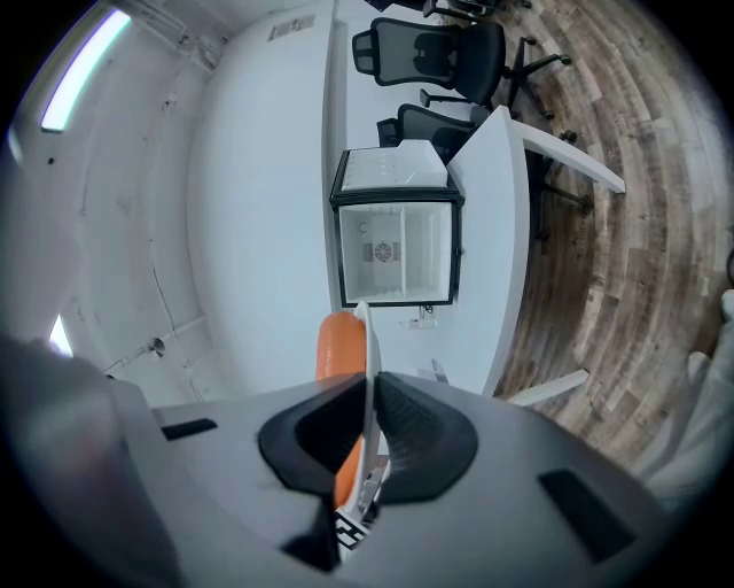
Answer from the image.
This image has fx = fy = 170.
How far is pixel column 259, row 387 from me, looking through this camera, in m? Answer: Approximately 1.781 m
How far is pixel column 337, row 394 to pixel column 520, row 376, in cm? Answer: Approximately 160.9 cm
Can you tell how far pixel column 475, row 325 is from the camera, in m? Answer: Approximately 0.526 m
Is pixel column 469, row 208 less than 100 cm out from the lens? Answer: Yes
